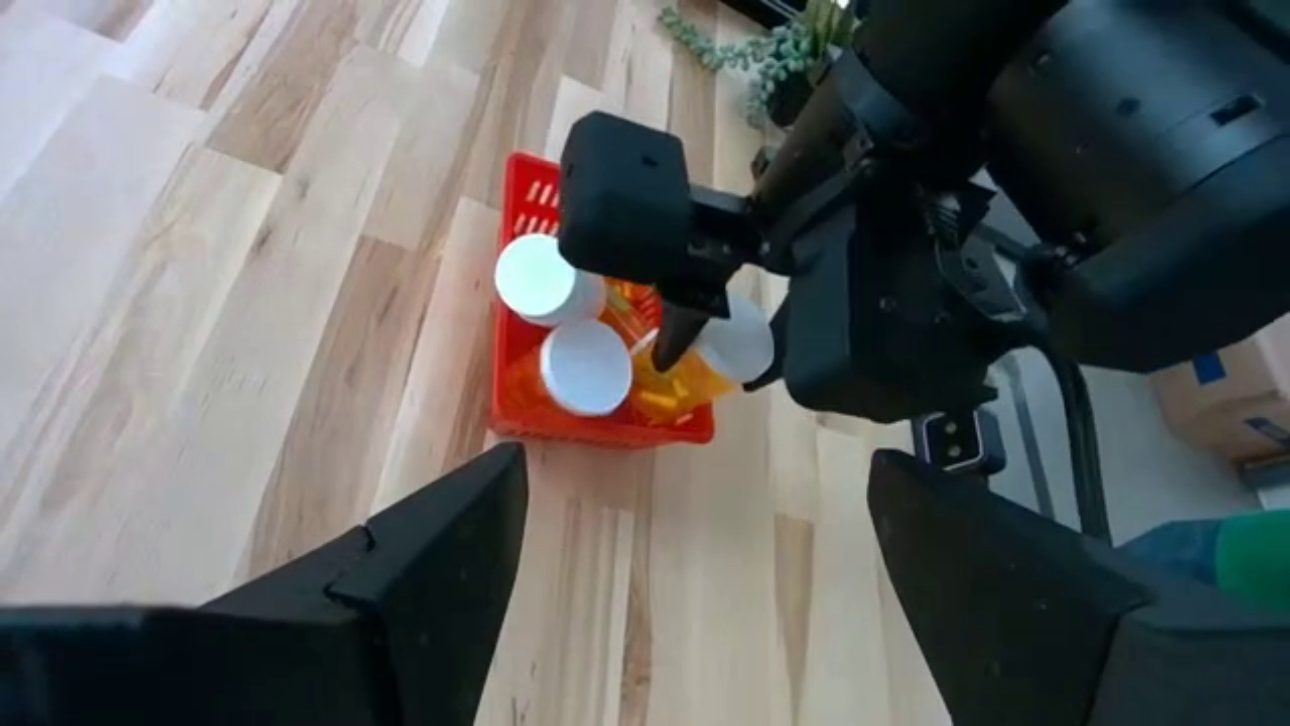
Where would the pill bottle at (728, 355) be in the camera's coordinate system (x right, y down, z forward)? Give x, y, z in centimeters. [3.4, -0.5, 28.1]
